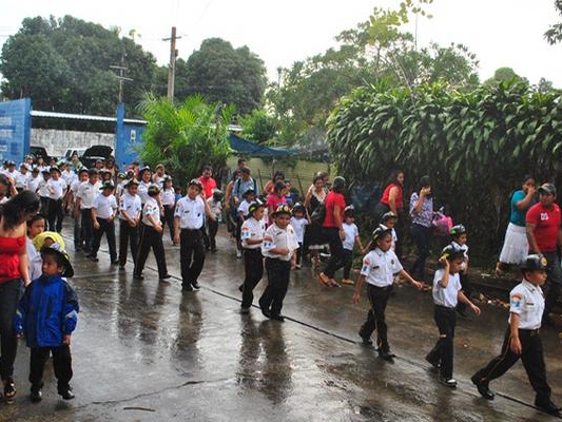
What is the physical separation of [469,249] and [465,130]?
2.13 m

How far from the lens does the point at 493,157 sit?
964 cm

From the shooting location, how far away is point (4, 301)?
4.71m

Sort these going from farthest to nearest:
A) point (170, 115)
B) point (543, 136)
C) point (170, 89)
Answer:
point (170, 89), point (170, 115), point (543, 136)

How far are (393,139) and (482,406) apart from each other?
6563 millimetres

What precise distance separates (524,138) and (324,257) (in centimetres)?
429

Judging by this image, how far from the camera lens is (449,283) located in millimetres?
5911

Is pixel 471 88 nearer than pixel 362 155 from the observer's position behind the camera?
No

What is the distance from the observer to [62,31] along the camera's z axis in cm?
4546

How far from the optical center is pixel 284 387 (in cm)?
536

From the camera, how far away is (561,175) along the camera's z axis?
8.79m

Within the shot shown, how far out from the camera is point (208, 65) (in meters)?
41.6

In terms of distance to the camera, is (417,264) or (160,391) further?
(417,264)

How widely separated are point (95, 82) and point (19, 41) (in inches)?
230

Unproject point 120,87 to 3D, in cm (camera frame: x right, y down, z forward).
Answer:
(-1003, -775, 3900)

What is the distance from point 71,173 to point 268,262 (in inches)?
352

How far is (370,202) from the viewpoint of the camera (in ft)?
39.0

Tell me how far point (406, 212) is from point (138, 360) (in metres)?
7.00

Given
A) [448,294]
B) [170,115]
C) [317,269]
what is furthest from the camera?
[170,115]

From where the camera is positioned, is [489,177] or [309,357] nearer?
[309,357]

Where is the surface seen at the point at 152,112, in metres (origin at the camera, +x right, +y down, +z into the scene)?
(-3.90, -2.99, 18.91)

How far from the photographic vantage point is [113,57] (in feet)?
143

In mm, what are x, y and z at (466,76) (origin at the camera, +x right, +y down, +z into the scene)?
(6147, -4454, 20798)
